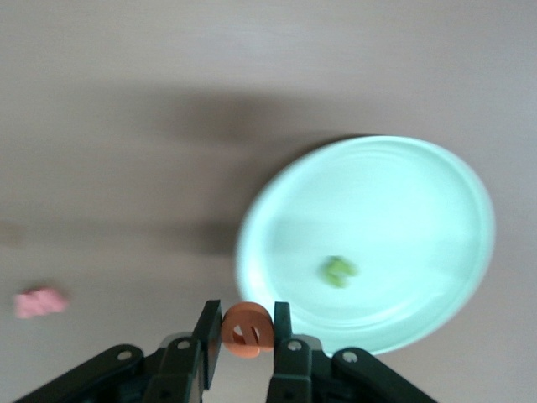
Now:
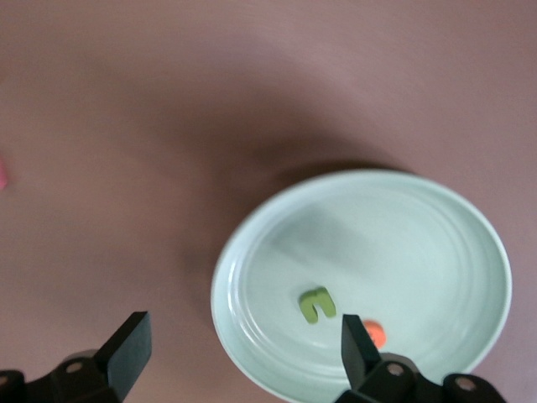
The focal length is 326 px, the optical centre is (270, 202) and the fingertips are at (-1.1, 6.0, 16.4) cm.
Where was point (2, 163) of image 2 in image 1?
[57, 290]
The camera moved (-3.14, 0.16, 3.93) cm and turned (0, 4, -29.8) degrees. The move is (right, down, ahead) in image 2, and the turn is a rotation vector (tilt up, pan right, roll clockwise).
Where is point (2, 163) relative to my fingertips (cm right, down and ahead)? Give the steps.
In image 1: (57, 290)
Lens distortion: small
With the camera's turn undone = (57, 290) rotated by (0, -4, 29.8) degrees = (7, 165)
Parallax in x = 7 − 2 = 5 px, too small to triangulate
Depth by eye ≈ 22.5 cm
Right of the camera ≈ -18.8 cm
Down from the camera ≈ -2.7 cm
From the fingertips = (right, down, depth) − fingertips = (-18.8, -2.7, 22.5) − (-1.1, 6.0, 16.4) = (-17.7, -8.7, 6.1) cm
Between the fingers? no
